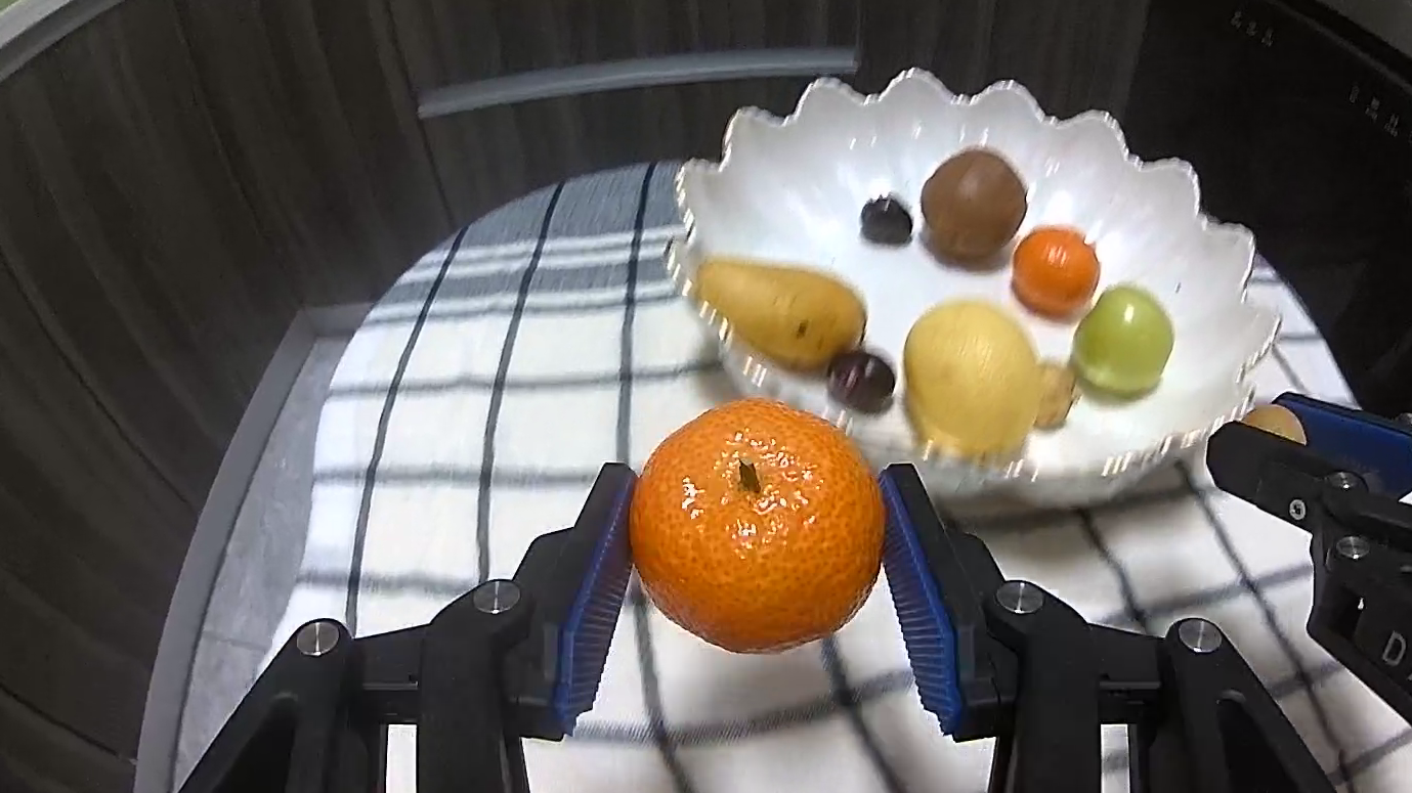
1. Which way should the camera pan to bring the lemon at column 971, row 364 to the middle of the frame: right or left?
right
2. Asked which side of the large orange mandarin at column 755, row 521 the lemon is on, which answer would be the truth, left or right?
right
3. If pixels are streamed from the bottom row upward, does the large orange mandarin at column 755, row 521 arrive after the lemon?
no
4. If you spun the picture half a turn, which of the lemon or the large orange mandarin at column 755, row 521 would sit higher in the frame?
the large orange mandarin
